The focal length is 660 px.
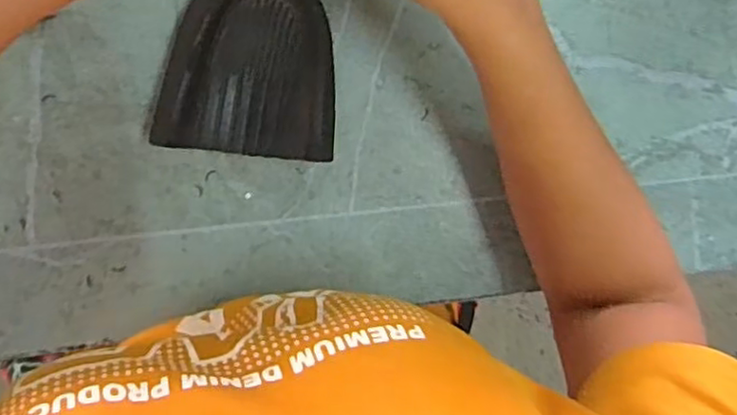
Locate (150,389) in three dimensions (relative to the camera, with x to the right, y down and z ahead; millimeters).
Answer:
(-86, 71, 261)

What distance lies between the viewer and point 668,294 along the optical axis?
35.7cm

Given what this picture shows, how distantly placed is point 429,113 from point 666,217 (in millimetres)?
178

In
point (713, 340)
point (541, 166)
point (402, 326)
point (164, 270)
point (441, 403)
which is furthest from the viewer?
point (713, 340)

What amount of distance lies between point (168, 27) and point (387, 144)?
146 mm

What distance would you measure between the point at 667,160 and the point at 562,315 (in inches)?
5.19

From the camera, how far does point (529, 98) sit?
1.039ft

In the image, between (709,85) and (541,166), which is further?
(709,85)

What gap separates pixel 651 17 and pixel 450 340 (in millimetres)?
258

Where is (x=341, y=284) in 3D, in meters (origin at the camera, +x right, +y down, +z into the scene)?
(-0.017, 0.048, 0.415)

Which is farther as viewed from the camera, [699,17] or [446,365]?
[699,17]

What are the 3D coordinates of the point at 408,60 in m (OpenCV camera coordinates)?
(0.024, -0.089, 0.394)

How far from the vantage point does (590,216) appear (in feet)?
1.134

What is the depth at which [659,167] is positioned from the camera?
43.5 centimetres

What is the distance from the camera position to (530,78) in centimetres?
31.1

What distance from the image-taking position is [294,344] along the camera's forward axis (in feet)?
0.932

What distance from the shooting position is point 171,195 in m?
0.388

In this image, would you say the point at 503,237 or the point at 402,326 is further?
the point at 503,237

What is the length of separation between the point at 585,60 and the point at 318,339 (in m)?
0.253

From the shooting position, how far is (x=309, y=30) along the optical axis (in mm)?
361

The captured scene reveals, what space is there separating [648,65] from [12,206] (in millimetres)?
397

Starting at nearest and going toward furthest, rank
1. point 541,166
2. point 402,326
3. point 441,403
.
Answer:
point 441,403
point 402,326
point 541,166

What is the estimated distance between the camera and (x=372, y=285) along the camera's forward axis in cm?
41.8
